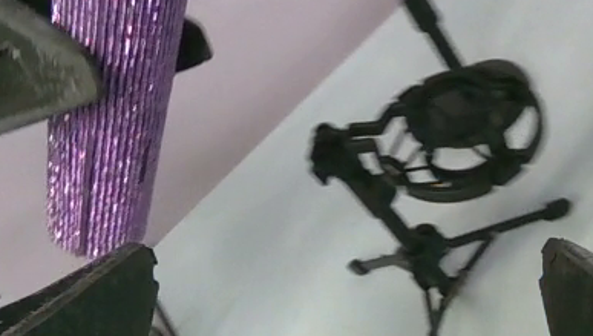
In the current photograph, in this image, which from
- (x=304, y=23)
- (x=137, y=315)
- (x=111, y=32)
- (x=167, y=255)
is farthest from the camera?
(x=304, y=23)

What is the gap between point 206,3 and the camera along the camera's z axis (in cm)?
83.1

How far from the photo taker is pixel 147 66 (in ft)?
0.650

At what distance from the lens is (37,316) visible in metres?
0.100

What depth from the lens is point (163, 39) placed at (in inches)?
7.75

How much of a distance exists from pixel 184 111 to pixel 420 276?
48.6 centimetres

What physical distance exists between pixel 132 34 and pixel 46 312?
0.108 meters

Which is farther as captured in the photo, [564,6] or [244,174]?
[244,174]

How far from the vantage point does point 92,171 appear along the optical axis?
21.6 centimetres

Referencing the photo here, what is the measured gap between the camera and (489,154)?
0.354 m

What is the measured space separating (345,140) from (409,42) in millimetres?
440

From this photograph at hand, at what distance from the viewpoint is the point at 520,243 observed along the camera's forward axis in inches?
19.98

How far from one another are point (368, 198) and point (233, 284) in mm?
320

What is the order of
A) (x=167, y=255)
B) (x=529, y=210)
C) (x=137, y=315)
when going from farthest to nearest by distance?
1. (x=167, y=255)
2. (x=529, y=210)
3. (x=137, y=315)

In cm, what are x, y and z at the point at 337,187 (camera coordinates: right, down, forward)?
(4.5, 2.1, 69.9)

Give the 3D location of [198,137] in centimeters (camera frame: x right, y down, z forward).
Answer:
(-12.8, -4.0, 88.7)

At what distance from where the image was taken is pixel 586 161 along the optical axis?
0.520 m

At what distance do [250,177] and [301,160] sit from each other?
80mm

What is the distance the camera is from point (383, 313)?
545 mm

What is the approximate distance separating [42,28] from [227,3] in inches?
26.48

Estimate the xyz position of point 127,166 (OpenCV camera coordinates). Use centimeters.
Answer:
(-5.3, 0.0, 21.6)

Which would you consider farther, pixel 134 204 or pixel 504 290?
pixel 504 290

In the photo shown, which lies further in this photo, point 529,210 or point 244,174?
point 244,174
